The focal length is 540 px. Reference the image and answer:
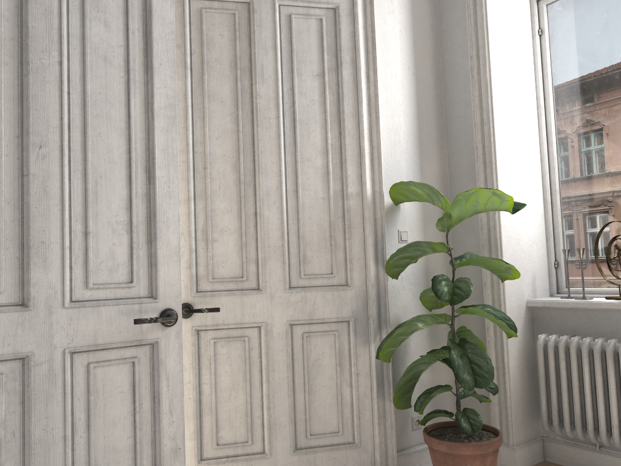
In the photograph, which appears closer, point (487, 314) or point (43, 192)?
point (43, 192)

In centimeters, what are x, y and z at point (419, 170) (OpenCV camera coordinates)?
(67, -41, 329)

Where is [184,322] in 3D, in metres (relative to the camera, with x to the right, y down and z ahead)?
(-0.65, 0.44, 2.76)

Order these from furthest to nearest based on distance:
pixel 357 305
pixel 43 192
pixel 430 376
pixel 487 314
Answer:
1. pixel 430 376
2. pixel 357 305
3. pixel 487 314
4. pixel 43 192

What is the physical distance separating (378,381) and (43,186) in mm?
1930

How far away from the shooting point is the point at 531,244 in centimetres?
328

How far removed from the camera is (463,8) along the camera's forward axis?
132 inches

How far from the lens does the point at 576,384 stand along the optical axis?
2846 millimetres

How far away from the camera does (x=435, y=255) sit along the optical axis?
10.9ft

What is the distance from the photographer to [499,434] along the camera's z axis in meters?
2.68

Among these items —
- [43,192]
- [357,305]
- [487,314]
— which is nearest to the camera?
[43,192]

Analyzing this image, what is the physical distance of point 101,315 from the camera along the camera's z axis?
7.10ft

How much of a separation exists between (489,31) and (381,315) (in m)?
1.80

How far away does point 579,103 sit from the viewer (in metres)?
3.26

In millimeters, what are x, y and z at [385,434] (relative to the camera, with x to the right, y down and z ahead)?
(411, 1078, 2952)

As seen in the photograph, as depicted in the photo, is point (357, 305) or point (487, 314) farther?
point (357, 305)

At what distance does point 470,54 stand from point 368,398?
211 cm

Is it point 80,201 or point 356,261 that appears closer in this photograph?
point 80,201

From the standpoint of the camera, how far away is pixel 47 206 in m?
2.08

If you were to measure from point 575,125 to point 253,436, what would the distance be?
8.59 ft

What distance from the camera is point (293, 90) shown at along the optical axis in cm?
299

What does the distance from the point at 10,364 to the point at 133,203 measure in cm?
77

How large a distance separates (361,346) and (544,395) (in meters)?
1.06
